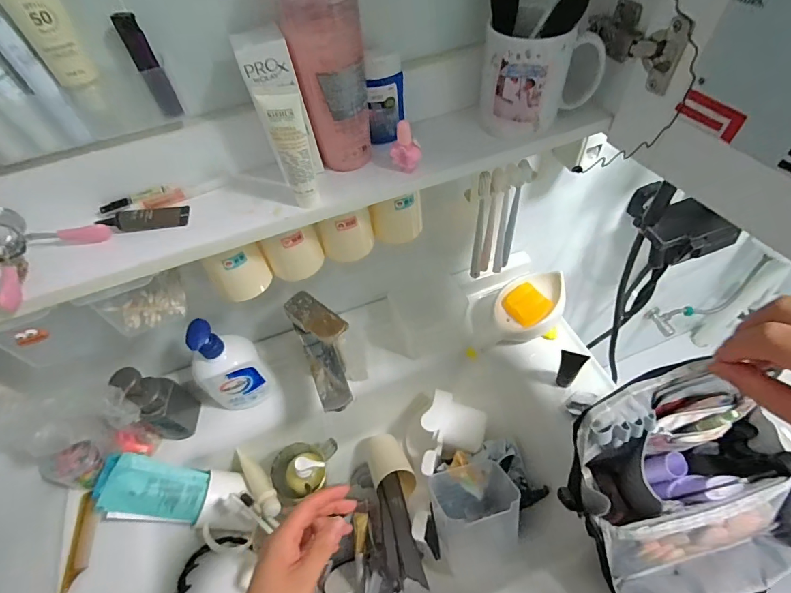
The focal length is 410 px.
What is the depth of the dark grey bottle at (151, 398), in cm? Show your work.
Edges: (109, 379), (196, 428)
Real size ≈ 13.7 cm
Apparent size = √((196 − 109)² + (428 − 379)²) = 100 px
Depth = focal length × real size / apparent size = 410 × 13.7 / 100 = 56.2 cm
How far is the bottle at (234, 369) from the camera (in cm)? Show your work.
Edges: (187, 327), (265, 399)
Real size ≈ 14.9 cm
Apparent size = √((265 − 187)² + (399 − 327)²) = 106 px
Depth = focal length × real size / apparent size = 410 × 14.9 / 106 = 57.6 cm
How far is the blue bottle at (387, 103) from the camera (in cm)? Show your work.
Edges: (383, 51), (388, 144)
Real size ≈ 9.3 cm
Apparent size = √((388 − 383)² + (144 − 51)²) = 93 px
Depth = focal length × real size / apparent size = 410 × 9.3 / 93 = 41.0 cm
